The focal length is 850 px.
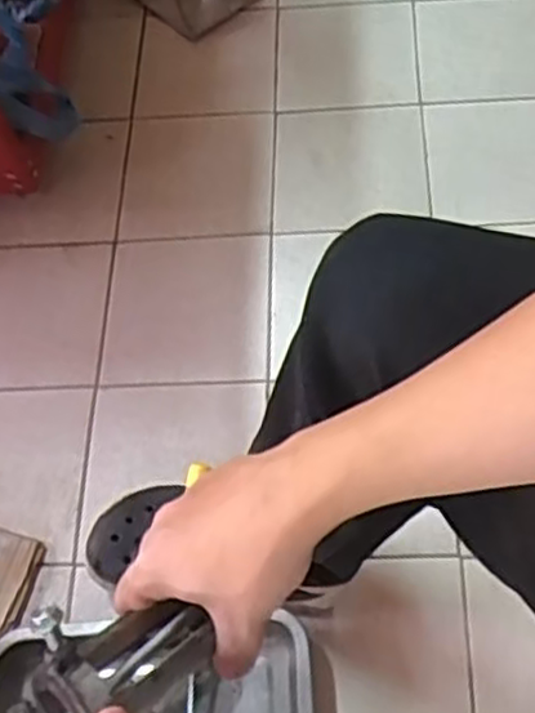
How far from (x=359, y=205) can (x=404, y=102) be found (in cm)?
18.2

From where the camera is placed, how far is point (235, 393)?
3.250 ft

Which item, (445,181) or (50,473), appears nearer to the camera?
(50,473)

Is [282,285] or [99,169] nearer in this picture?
[282,285]

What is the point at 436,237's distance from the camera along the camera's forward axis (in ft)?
1.506

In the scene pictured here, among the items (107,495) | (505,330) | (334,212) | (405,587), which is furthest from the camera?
(334,212)

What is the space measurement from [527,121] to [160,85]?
524mm

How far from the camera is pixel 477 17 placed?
1213 mm

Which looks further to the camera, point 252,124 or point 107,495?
point 252,124

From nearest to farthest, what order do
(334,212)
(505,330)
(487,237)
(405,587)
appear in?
(505,330)
(487,237)
(405,587)
(334,212)

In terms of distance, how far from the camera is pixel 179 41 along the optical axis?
124.4cm

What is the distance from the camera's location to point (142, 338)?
1.044 meters

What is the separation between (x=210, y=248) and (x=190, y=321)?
0.107 meters

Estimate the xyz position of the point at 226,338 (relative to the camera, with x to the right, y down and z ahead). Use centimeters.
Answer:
(-4.9, -2.3, 102.8)

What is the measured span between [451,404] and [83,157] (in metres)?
0.939

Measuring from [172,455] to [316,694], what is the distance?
0.294 m

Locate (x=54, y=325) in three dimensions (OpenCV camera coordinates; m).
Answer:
(-0.262, -0.040, 1.072)

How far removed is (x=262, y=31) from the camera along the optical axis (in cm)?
125.7

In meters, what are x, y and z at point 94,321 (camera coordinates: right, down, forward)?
(-0.211, -0.045, 1.061)

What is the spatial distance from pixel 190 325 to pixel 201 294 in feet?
0.146

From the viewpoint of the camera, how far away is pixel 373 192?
1092 mm

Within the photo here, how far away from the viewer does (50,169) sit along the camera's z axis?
1174 mm

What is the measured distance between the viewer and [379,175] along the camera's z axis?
1100mm
